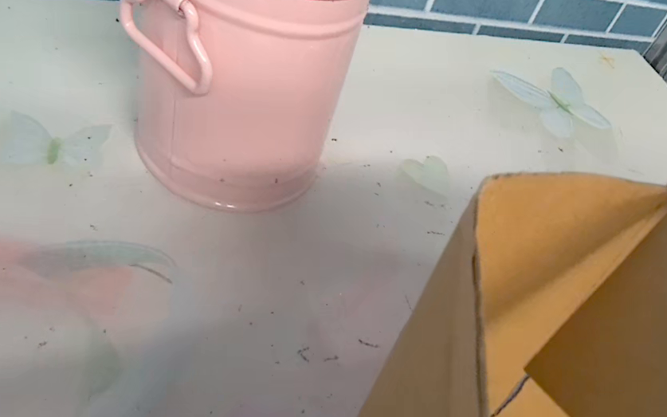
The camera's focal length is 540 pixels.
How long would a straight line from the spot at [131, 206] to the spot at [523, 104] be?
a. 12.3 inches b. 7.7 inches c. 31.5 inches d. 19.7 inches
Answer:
a.
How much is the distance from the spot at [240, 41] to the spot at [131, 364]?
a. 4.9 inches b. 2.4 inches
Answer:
a.
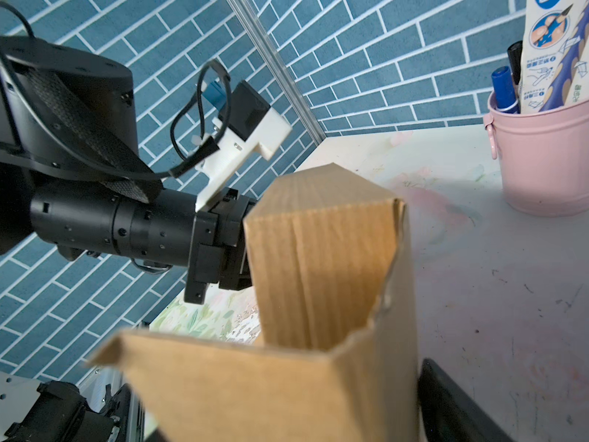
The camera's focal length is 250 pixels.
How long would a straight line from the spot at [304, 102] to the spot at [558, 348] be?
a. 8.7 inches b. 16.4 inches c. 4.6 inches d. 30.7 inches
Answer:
d.
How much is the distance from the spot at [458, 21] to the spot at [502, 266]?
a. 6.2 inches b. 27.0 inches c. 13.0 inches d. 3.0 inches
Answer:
c.
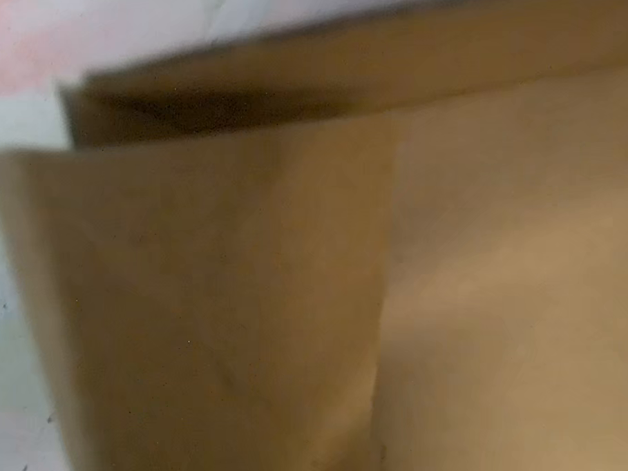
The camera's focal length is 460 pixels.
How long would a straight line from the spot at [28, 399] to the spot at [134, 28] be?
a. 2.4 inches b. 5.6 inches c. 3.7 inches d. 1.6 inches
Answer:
b.
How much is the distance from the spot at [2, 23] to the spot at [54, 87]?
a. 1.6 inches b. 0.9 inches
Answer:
a.
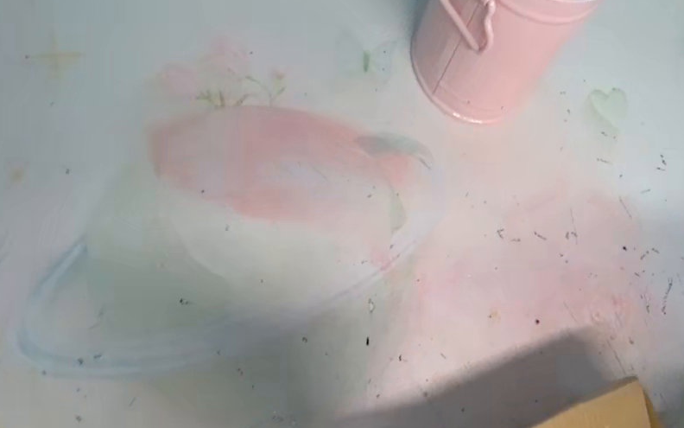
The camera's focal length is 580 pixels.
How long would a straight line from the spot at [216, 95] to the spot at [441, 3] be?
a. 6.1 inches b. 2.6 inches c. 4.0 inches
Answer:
a.
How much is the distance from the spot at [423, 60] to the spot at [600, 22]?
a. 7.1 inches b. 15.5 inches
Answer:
a.
